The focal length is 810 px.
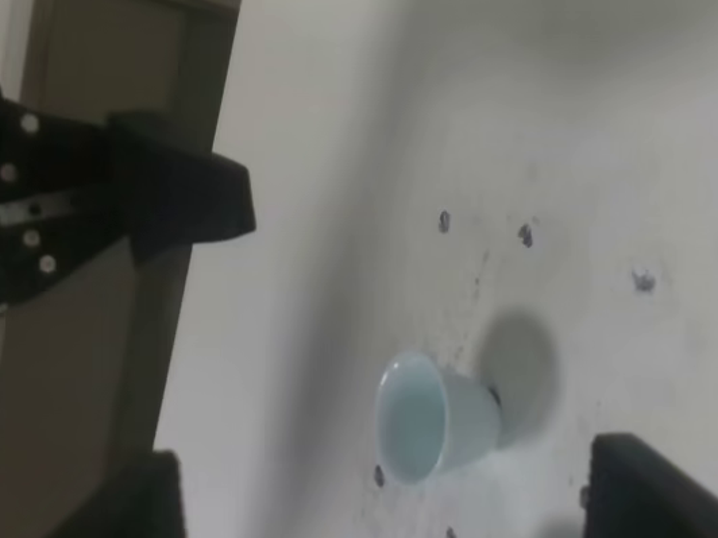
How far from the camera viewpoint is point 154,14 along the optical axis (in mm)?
1926

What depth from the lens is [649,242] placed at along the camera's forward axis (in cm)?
29.1

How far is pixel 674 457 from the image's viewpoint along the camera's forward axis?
27.1 centimetres

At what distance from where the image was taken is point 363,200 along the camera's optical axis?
1.622ft

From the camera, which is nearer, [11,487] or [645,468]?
[645,468]

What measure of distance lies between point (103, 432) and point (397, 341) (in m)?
1.887

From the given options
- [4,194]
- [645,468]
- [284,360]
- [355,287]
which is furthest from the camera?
[284,360]

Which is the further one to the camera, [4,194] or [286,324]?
[286,324]

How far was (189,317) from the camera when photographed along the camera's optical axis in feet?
2.586

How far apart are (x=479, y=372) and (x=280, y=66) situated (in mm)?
383

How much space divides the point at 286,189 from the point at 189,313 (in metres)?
0.233

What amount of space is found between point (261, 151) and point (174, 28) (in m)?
1.405

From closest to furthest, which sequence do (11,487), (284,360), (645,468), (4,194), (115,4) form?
(645,468), (4,194), (284,360), (115,4), (11,487)

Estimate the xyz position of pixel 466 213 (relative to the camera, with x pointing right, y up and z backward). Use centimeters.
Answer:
(5.2, 2.7, -39.3)

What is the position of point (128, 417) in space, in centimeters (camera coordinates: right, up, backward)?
(-60.8, -39.2, -215.1)

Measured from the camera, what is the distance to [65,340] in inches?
79.58

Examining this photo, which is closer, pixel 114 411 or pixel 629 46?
pixel 629 46

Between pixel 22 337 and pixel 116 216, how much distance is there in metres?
1.884

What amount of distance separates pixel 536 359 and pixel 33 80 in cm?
184.5

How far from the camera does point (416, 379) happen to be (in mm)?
350

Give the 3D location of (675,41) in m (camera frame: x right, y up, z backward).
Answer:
(0.113, 0.081, -0.294)

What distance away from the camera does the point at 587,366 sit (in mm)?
310

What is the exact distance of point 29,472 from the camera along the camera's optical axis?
210.9 centimetres
